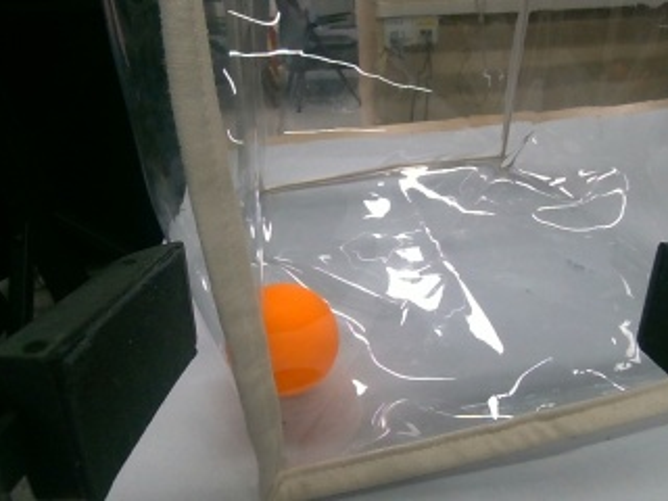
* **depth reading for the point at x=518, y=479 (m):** 0.14
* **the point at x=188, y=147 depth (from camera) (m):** 0.11
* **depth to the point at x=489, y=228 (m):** 0.28
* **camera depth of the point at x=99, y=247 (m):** 0.96
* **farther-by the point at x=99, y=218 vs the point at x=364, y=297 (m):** 0.77
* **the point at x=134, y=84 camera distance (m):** 0.19
